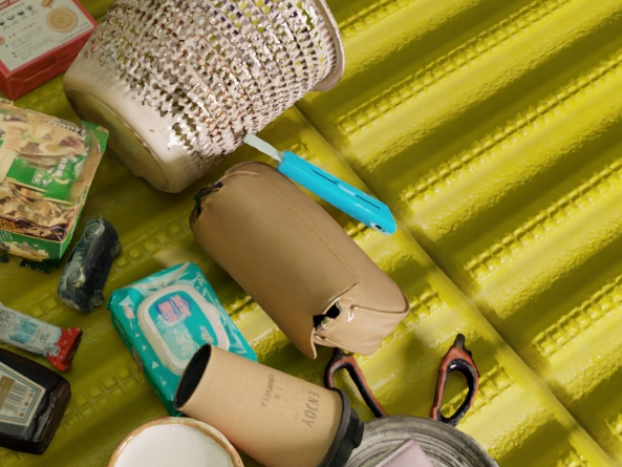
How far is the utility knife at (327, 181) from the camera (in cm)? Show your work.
Edges: (244, 141), (396, 225)
Actual size across the line of sight ≈ 16.2 cm
Size in the image = sqrt((396 - 244)^2 + (225 - 141)^2) = 174 px
Focal length ≈ 960 px
Distance from the camera = focal length * actual size / size in the image = 960 * 16.2 / 174 = 89.4 cm
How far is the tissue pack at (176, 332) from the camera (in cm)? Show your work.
Edges: (107, 306), (176, 411)
Actual size across the line of sight ≈ 11.1 cm
Size in the image = sqrt((176 - 107)^2 + (411 - 306)^2) = 126 px
Distance from the camera = focal length * actual size / size in the image = 960 * 11.1 / 126 = 84.6 cm
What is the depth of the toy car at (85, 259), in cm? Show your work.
Edges: (106, 219), (74, 310)
Actual size across the line of sight ≈ 8.9 cm
Size in the image = sqrt((106 - 74)^2 + (310 - 219)^2) = 96 px
Distance from the camera = focal length * actual size / size in the image = 960 * 8.9 / 96 = 89.0 cm
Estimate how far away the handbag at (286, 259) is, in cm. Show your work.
Edges: (213, 182), (375, 352)
Actual size across the line of sight ≈ 20.6 cm
Size in the image = sqrt((375 - 213)^2 + (352 - 182)^2) = 235 px
Distance from the camera = focal length * actual size / size in the image = 960 * 20.6 / 235 = 84.2 cm
